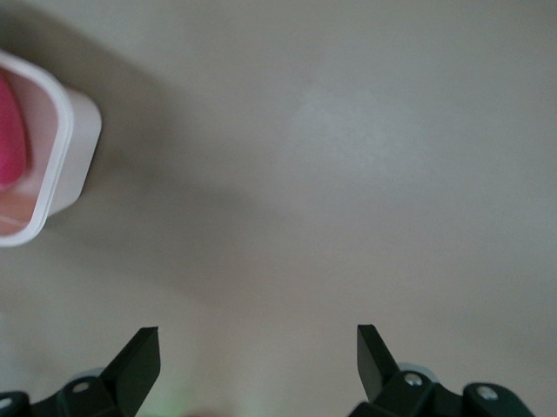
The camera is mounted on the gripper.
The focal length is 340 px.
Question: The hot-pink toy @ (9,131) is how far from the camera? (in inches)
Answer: 18.6 in.

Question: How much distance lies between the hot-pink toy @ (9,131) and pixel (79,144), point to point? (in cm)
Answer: 10.5 cm.

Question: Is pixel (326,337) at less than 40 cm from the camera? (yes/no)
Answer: No.

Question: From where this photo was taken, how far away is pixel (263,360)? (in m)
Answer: 0.651 m.

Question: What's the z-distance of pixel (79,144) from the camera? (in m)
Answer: 0.468 m.

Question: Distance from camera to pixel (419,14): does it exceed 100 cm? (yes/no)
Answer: No.

